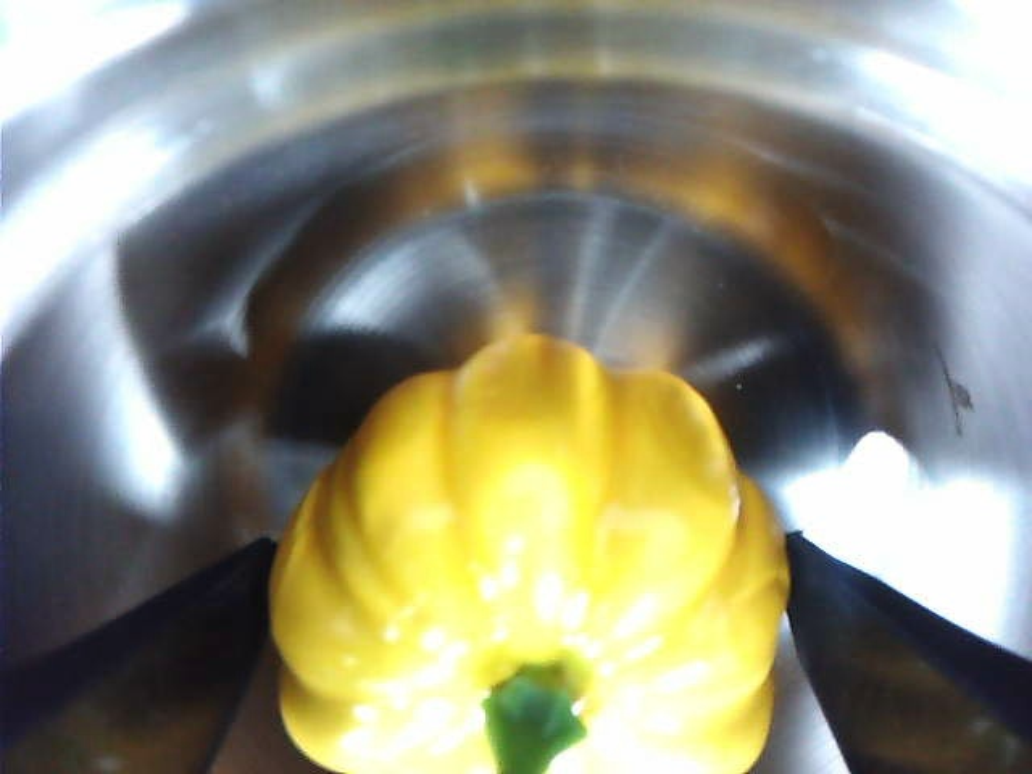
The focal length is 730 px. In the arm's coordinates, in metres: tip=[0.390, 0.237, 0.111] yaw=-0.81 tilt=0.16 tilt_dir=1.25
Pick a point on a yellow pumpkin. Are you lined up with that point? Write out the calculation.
Yellow pumpkin: pixel (532, 486)
Where the gripper would land: (534, 559)
Offset right in the picture ≈ 0.001 m
Offset up in the picture ≈ 0.025 m
Picture right, in the arm's axes = (cos(yaw), sin(yaw)) = (cos(-0.81), sin(-0.81)) = (0.689, -0.724)
Picture up, in the arm's axes = (-sin(yaw), cos(yaw)) = (0.724, 0.689)
Move = offset right × picture right + offset up × picture up = 0.001 × (0.689, -0.724) + 0.025 × (0.724, 0.689) = (0.019, 0.017) m
Target = tip + move = (0.390, 0.237) + (0.019, 0.017) = (0.409, 0.254) m
Length of the move = √(0.019² + 0.017²) = 0.025 m
Lined up (within 0.02 m)? 0.025 ≥ 0.02, so no
